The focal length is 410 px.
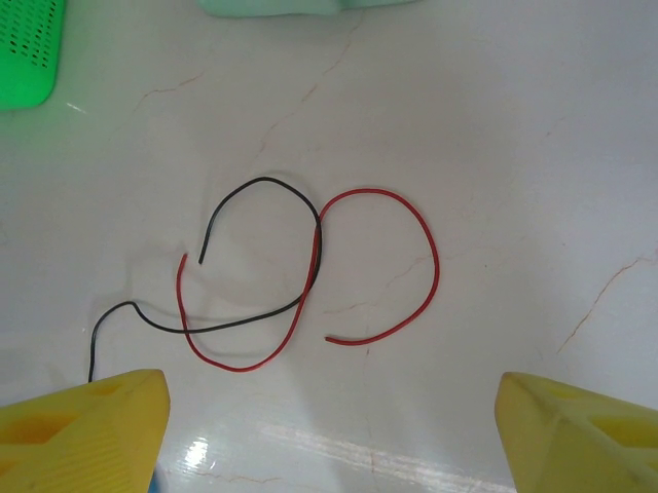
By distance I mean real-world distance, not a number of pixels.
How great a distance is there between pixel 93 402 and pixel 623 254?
0.904ft

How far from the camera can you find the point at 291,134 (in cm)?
33.5

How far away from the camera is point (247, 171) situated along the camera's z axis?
348mm

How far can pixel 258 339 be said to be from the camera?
0.327 metres

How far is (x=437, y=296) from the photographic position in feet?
0.910

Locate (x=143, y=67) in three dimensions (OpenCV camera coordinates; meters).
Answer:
(-0.189, -0.185, 0.412)

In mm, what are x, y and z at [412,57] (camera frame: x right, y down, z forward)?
(64, -142, 301)

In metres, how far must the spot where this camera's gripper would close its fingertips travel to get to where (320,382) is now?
0.220

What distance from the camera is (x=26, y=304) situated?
0.445 m

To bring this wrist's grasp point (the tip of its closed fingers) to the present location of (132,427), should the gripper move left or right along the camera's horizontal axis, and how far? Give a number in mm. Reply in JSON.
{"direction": "left", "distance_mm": 40}

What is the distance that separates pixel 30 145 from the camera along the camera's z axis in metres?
0.472

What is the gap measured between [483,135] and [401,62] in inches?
3.39

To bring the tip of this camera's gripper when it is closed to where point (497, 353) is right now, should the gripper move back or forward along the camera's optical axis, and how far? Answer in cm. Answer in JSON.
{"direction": "forward", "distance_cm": 16.5}

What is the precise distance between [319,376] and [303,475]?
0.074 m

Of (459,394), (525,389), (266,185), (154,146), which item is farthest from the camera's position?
(154,146)

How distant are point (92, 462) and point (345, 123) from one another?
289 mm

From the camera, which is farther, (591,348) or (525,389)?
(591,348)

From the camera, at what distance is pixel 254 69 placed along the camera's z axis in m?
0.357

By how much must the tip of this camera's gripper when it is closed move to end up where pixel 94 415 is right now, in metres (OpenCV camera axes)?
(-0.042, -0.004, -0.025)

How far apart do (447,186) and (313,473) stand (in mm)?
232

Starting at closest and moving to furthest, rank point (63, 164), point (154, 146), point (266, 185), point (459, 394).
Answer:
point (459, 394), point (266, 185), point (154, 146), point (63, 164)

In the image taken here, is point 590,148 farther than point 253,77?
No

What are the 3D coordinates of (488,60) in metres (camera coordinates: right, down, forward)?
(0.113, -0.130, 0.280)

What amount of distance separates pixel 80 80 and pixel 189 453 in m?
0.410

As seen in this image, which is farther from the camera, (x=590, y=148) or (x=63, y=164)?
(x=63, y=164)

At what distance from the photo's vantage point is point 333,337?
11.93 inches

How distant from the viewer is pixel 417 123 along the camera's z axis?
0.967ft
